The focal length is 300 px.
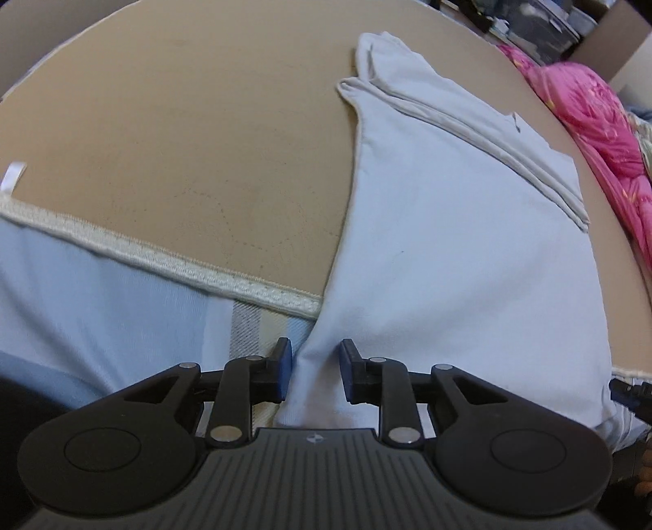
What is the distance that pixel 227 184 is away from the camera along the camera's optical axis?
0.191m

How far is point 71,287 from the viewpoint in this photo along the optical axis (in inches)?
5.09

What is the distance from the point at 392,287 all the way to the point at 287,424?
10.5 centimetres

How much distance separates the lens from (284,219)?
0.193 meters

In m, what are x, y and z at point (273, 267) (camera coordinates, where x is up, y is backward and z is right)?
(0.002, -0.177, -0.028)

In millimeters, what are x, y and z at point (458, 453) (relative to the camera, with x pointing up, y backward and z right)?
(-39, -51, 29)

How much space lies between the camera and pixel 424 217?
231 mm

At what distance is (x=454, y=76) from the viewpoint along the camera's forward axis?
0.467 m

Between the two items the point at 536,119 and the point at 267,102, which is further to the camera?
the point at 536,119

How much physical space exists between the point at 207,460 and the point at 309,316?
122mm

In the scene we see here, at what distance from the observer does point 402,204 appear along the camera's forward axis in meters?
0.227

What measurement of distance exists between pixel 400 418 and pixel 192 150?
0.211 meters

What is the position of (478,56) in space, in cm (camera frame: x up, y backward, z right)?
(71.0, -71.2, 52.5)

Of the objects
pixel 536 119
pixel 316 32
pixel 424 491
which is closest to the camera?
pixel 424 491

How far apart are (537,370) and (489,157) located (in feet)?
0.844

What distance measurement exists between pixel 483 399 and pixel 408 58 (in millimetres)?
443

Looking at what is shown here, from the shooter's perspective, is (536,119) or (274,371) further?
(536,119)

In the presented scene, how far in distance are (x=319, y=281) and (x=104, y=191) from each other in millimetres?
157

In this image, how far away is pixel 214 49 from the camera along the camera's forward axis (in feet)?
0.858

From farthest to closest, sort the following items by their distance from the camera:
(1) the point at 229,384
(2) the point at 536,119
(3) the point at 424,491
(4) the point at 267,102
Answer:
(2) the point at 536,119 > (4) the point at 267,102 > (1) the point at 229,384 > (3) the point at 424,491

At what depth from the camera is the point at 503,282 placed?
0.774ft

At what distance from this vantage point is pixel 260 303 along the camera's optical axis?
165 mm

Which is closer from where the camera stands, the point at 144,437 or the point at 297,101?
the point at 144,437
